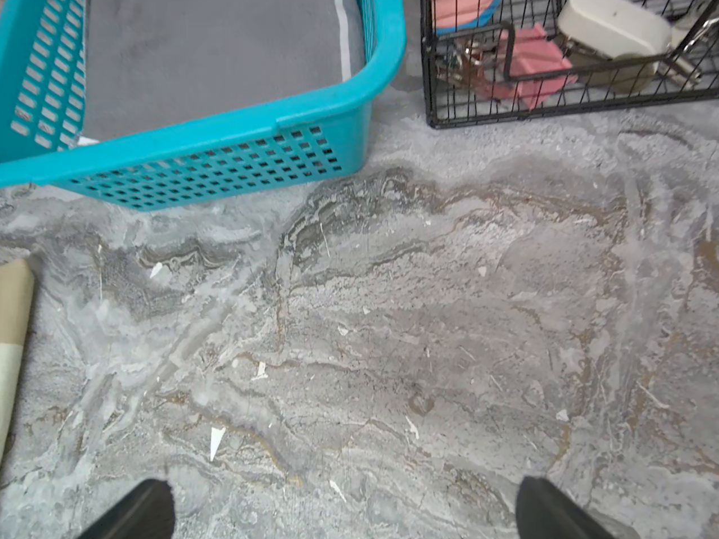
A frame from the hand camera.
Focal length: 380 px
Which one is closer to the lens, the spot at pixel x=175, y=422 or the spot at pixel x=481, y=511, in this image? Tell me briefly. It's the spot at pixel x=481, y=511.
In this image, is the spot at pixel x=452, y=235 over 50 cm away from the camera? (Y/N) N
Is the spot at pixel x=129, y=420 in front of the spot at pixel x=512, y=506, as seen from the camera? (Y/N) N
